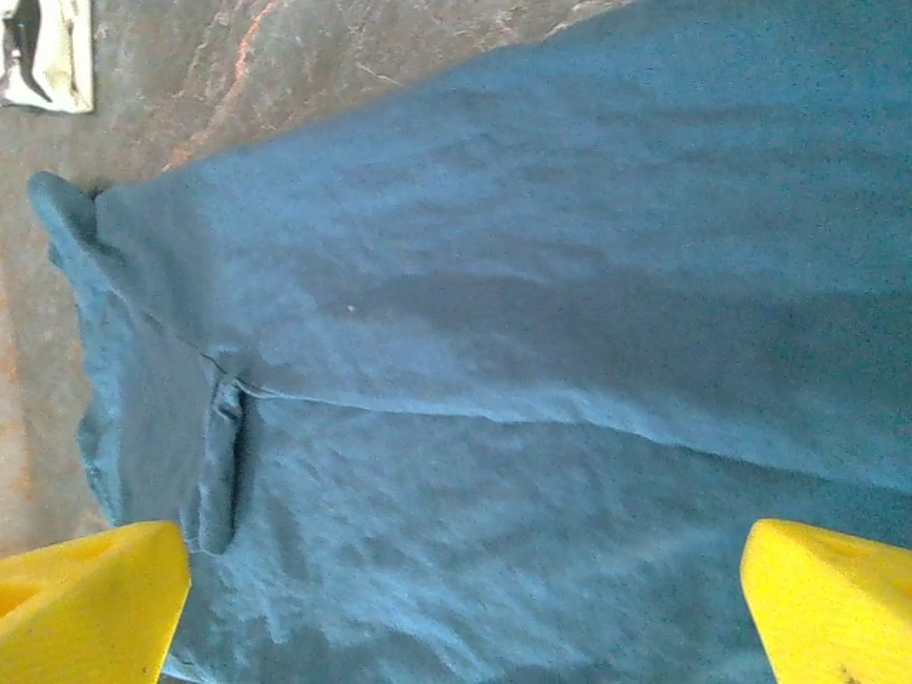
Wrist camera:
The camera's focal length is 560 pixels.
remaining TCP advance to the cloth at x=463, y=362? Report lengths in mm. Just the number.
=> 114
Hey, is the hand aimed at the cloth at x=463, y=362 to within about 45 mm?
=> Yes
